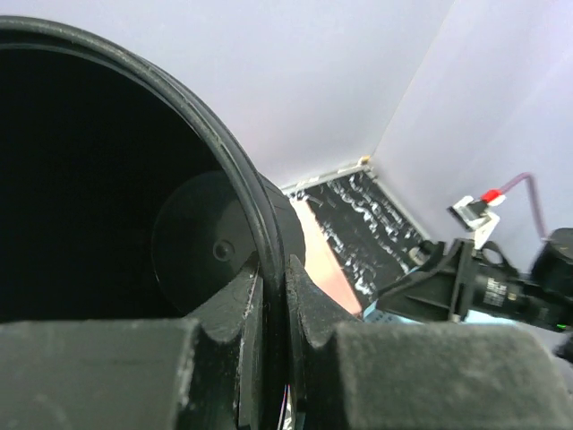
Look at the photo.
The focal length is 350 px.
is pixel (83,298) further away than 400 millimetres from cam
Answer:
No.
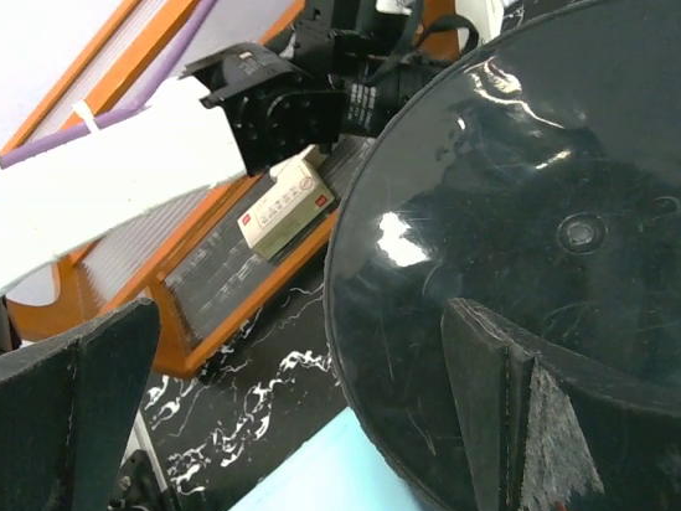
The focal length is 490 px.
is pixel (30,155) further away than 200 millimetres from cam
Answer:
Yes.
